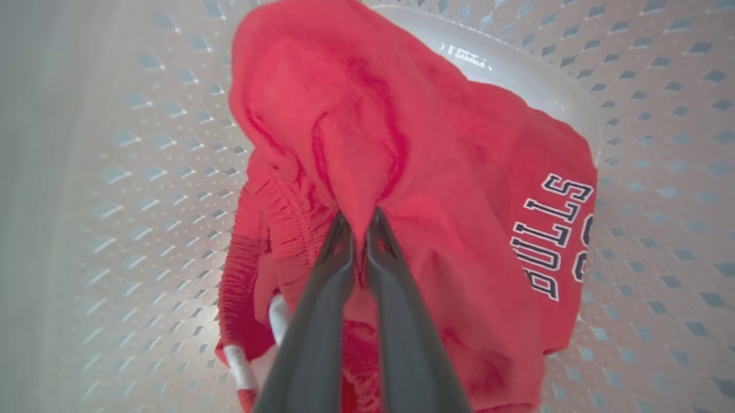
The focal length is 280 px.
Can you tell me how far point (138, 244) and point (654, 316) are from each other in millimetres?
218

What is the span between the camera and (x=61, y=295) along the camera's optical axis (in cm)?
9.3

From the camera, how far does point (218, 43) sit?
0.369 ft

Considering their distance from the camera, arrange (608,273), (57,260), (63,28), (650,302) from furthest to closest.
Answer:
(608,273)
(650,302)
(57,260)
(63,28)

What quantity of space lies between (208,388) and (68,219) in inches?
5.04

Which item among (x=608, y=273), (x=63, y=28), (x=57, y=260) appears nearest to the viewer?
(x=63, y=28)

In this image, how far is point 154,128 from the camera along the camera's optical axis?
0.344 feet

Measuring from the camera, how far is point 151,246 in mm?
126

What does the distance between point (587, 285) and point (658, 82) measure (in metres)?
0.10

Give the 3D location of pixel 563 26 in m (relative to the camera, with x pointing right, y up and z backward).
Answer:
(0.086, 0.075, -0.119)

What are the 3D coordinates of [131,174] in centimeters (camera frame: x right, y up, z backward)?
(-9.0, 0.9, -10.4)

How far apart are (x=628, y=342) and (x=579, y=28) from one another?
137 millimetres

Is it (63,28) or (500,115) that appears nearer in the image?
(63,28)

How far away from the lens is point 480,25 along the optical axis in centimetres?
13.8

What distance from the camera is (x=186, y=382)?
15.2cm

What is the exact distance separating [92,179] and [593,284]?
0.22m

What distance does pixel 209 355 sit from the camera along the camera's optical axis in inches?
6.64

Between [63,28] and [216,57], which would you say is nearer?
[63,28]

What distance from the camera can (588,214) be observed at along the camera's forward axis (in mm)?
142

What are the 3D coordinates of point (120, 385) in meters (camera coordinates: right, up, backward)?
(-0.116, -0.089, -0.123)

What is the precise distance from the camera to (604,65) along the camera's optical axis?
122 mm

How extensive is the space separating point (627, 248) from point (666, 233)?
1.7 centimetres

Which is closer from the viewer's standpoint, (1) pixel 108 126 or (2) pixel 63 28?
(2) pixel 63 28
